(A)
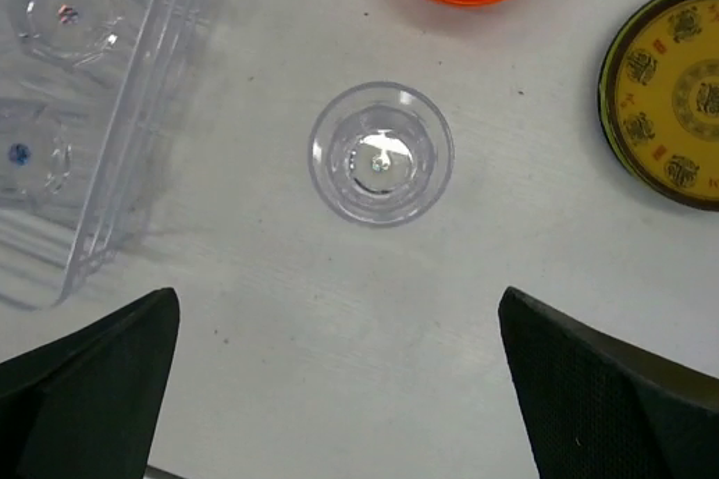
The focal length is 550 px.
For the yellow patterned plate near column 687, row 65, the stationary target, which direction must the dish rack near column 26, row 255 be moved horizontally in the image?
right
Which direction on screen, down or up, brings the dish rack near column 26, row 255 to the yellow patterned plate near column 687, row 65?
up
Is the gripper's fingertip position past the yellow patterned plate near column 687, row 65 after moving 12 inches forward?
Yep.
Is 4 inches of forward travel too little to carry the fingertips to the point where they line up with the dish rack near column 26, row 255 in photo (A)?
Yep.
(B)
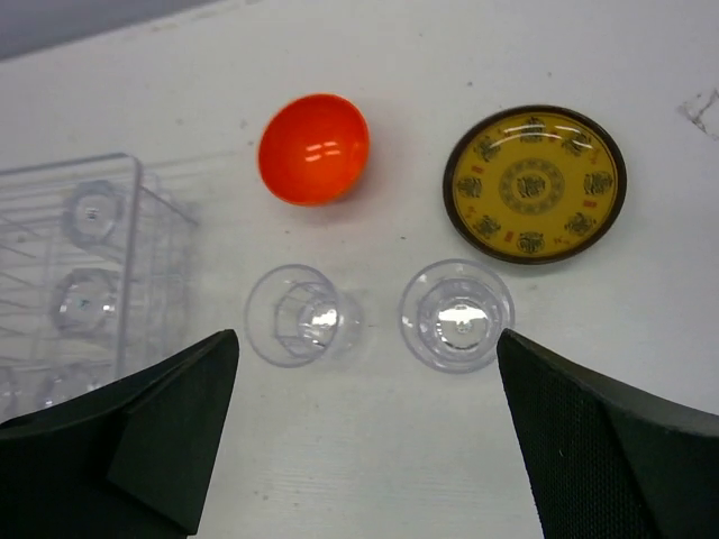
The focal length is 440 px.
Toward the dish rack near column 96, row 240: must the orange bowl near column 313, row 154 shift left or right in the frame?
left
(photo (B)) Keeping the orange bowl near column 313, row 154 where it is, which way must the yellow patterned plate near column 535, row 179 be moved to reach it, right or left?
left
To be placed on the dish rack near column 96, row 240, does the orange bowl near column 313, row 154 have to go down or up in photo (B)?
down
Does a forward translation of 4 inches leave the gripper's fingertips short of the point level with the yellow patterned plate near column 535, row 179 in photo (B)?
Yep.
